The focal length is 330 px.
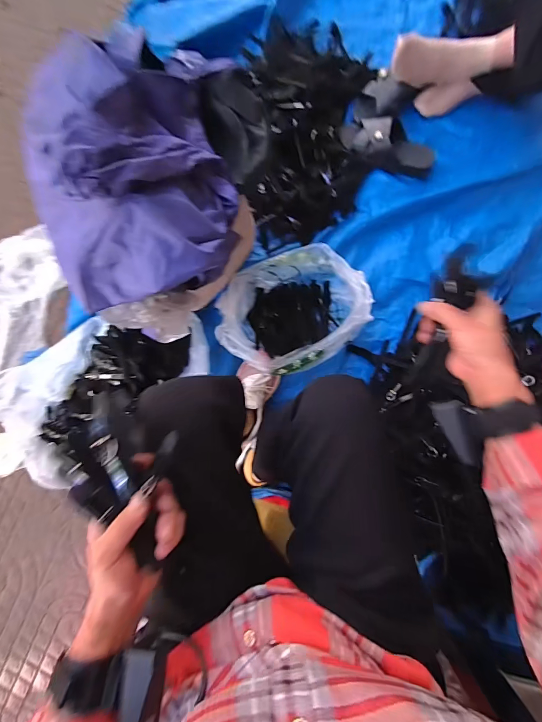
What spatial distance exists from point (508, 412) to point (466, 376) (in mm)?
53

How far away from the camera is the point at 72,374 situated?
2.510 feet

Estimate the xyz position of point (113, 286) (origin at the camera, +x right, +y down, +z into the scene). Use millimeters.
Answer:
(-231, -109, 487)

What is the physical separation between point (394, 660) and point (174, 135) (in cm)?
68.3

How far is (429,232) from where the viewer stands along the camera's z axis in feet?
2.56

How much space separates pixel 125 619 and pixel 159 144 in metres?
0.55

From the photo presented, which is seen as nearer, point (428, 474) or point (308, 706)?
point (308, 706)

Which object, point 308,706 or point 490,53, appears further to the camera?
point 490,53

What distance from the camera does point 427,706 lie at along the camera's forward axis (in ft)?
0.69

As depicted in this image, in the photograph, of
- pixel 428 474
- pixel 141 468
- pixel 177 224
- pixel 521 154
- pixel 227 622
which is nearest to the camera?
pixel 141 468

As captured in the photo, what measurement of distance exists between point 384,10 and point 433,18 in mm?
125

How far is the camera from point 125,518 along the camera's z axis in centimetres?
28.8

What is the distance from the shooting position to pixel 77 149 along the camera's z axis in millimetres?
381

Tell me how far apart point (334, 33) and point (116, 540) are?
1.18 metres

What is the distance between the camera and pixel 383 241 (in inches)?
30.92

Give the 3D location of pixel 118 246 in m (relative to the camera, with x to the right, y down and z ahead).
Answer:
(-0.208, -0.157, 0.452)

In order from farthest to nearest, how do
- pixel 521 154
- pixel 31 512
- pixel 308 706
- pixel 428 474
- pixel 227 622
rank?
pixel 31 512 → pixel 521 154 → pixel 428 474 → pixel 227 622 → pixel 308 706

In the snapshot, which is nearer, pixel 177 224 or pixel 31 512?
pixel 177 224

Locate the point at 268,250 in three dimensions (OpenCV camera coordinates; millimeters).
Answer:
(-7, -273, 823)

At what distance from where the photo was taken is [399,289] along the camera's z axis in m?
0.77

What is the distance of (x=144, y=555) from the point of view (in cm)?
30.0

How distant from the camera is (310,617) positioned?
0.35m

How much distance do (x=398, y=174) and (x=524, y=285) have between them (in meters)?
0.39
